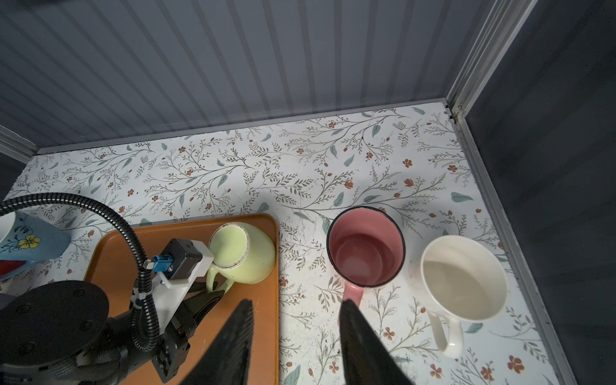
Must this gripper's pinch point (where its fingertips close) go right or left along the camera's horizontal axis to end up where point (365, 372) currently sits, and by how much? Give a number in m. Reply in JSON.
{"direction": "right", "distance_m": 0.019}

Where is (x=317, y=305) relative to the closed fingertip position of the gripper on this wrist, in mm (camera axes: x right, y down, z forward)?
(28, 116, 235)

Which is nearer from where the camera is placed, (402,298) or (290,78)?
(402,298)

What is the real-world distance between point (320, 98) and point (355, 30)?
0.14 meters

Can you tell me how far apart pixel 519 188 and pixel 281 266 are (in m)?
0.40

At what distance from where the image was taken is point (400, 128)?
448mm

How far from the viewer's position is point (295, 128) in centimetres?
50.0

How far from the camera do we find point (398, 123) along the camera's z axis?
455 millimetres

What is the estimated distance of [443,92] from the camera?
1.516ft

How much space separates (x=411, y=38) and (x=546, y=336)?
17.77 inches

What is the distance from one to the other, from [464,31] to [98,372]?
0.62 m

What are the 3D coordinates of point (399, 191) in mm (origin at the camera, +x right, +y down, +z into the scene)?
(182, 3, 388)

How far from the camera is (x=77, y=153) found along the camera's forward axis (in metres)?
0.60

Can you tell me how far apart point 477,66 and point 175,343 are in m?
0.61

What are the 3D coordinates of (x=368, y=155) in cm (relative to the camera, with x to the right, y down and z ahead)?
(14.1, -6.4, 43.4)

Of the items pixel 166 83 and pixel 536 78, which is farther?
pixel 166 83

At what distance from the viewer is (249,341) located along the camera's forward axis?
90 millimetres

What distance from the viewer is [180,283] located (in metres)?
0.22

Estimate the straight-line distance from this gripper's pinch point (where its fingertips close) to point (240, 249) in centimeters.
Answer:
20.5

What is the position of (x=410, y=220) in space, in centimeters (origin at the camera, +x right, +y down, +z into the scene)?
(18.9, 4.9, 36.2)

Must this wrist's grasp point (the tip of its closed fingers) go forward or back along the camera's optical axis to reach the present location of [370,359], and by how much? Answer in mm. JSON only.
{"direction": "back", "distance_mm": 34}

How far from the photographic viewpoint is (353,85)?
0.45 metres

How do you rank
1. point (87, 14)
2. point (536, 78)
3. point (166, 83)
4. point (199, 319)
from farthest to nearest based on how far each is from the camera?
point (166, 83) > point (87, 14) > point (536, 78) > point (199, 319)

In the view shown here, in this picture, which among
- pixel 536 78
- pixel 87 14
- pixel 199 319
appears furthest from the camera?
pixel 87 14

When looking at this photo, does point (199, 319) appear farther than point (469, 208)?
No

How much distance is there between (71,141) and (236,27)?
63.5cm

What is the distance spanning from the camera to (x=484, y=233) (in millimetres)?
332
